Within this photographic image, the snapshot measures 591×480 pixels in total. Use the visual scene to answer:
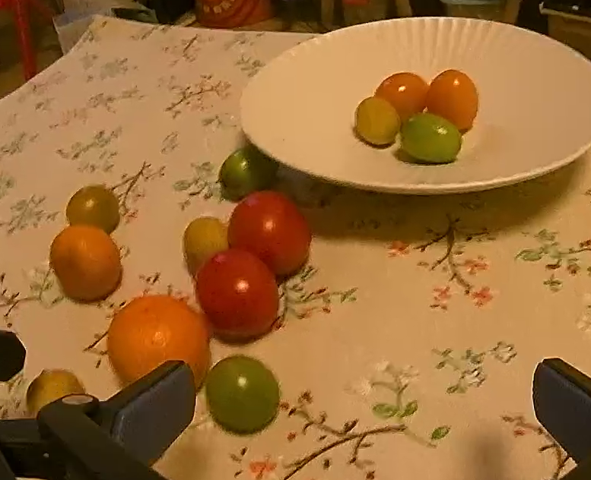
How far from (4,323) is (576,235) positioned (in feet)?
0.962

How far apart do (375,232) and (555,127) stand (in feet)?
0.388

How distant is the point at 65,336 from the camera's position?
0.842ft

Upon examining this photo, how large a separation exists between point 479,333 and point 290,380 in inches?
3.05

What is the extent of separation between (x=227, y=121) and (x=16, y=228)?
0.157m

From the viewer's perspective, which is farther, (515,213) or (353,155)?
(353,155)

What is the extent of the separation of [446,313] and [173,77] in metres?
0.331

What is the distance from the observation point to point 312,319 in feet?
0.775

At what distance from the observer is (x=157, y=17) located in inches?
58.50

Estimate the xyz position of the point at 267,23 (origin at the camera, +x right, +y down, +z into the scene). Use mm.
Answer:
(-87, -589, 1472)

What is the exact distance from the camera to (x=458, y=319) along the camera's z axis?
0.732ft

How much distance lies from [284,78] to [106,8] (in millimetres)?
1360

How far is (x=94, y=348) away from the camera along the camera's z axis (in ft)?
0.815

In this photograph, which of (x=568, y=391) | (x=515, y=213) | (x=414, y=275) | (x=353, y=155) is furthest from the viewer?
(x=353, y=155)

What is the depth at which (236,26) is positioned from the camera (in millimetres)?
1492

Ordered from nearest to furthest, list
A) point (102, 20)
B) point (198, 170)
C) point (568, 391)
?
point (568, 391)
point (198, 170)
point (102, 20)

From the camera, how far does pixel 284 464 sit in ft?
0.616

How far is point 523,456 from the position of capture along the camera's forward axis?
17.2 centimetres

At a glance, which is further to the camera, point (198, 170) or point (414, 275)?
point (198, 170)

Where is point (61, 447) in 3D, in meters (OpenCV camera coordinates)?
(-0.035, 0.030, 0.075)

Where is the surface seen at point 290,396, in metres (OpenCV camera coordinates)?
(-0.003, 0.059, 0.209)

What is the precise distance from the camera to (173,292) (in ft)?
0.881

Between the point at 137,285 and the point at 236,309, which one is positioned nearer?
the point at 236,309
